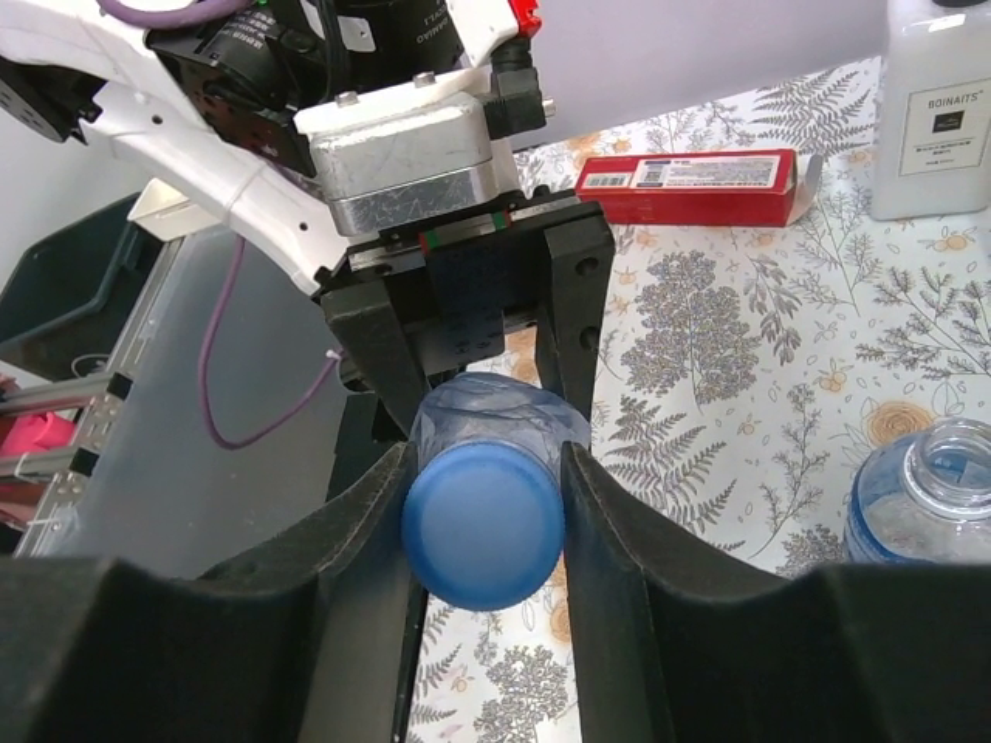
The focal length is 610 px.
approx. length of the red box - 8.0 inches
